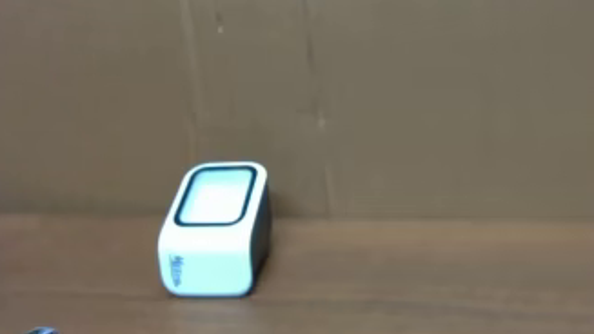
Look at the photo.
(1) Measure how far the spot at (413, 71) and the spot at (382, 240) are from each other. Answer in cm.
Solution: 18.1
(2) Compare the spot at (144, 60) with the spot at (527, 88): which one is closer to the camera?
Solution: spot at (527, 88)
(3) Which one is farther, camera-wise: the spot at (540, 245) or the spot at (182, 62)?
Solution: spot at (182, 62)
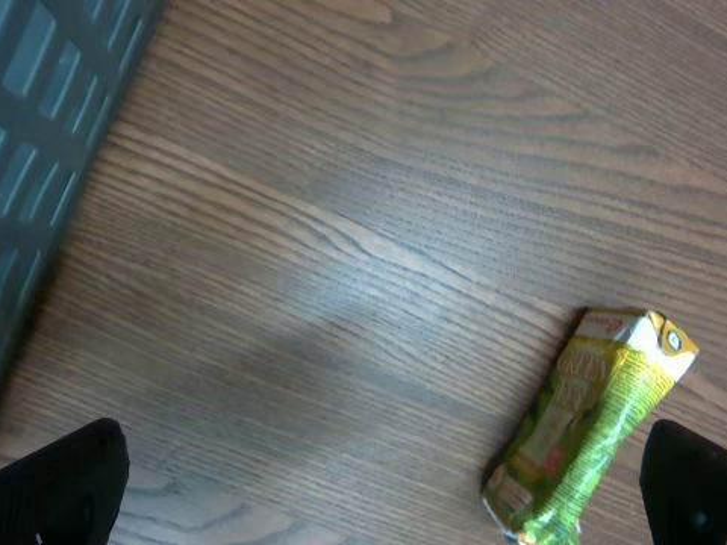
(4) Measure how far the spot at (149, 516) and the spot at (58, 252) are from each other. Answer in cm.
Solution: 14.4
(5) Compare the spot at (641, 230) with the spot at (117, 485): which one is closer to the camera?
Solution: spot at (117, 485)
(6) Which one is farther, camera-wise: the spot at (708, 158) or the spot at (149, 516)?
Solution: spot at (708, 158)
